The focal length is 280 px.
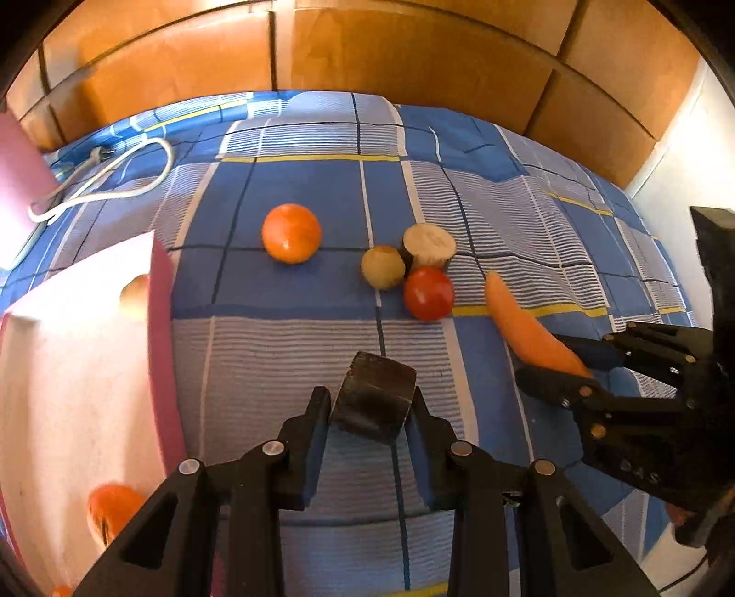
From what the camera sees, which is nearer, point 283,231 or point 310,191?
point 283,231

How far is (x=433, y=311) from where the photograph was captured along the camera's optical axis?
149mm

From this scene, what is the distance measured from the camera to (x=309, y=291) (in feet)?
0.520

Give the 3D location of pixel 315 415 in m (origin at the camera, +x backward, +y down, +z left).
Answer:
(-0.096, 0.034, 0.018)

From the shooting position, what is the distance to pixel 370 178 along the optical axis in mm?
214

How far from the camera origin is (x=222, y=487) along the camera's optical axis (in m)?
0.063

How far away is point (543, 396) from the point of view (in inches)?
5.05

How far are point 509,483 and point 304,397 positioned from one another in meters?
0.097

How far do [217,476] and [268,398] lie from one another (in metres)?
0.061

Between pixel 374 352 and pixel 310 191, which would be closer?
pixel 374 352

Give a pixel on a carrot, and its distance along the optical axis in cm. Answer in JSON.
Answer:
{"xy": [524, 324], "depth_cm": 14.6}

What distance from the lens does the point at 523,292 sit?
18.0 cm

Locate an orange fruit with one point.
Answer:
(113,508)

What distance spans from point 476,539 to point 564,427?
13.7cm

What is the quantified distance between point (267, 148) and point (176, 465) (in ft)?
0.841

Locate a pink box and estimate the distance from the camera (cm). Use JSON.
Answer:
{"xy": [159, 322], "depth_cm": 11.5}

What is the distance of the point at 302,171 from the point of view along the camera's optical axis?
0.208m

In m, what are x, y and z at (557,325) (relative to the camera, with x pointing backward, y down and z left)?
(-0.168, 0.004, -0.138)

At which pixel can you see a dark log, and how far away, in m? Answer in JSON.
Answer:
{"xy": [375, 397], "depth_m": 0.098}

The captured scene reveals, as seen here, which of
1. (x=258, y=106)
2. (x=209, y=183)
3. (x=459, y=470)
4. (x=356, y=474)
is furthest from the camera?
(x=258, y=106)

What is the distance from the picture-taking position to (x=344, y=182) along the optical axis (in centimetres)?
20.8

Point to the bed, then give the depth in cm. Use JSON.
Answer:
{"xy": [299, 340], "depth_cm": 14.3}
